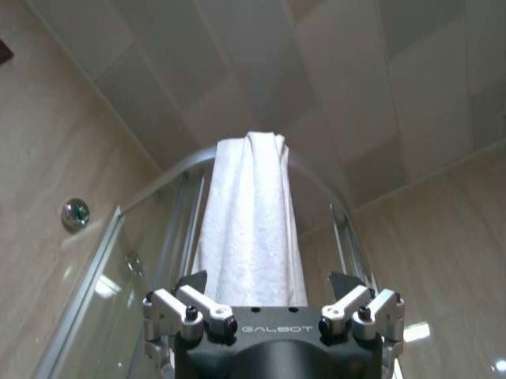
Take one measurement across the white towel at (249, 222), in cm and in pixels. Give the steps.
Actual size ≈ 24.6 cm
Endpoints: (201, 228), (293, 217)
Size in pixels = sqrt((293 - 201)^2 + (228 - 217)^2) = 93 px
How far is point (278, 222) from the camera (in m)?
0.607
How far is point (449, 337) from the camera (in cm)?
96.5
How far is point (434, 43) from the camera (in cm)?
101.9
